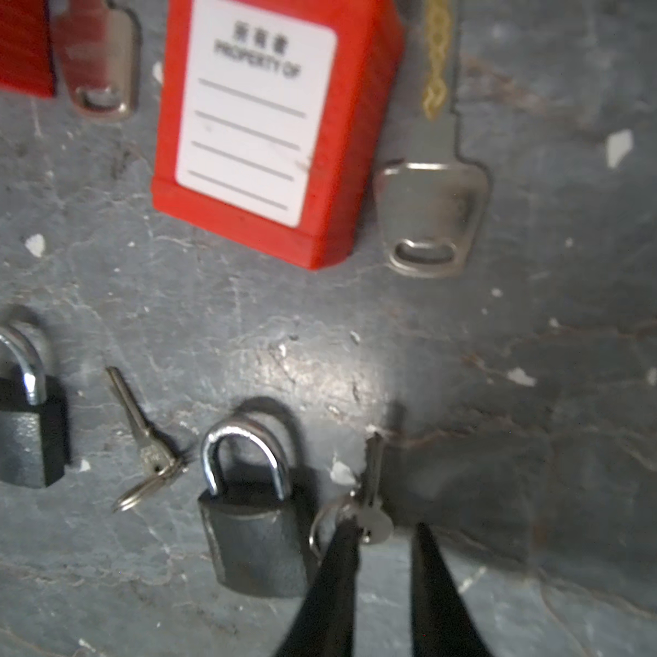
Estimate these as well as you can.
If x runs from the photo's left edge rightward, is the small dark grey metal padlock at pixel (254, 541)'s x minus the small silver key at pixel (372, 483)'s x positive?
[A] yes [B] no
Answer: B
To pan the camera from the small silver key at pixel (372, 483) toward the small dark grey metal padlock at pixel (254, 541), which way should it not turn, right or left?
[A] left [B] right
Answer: B
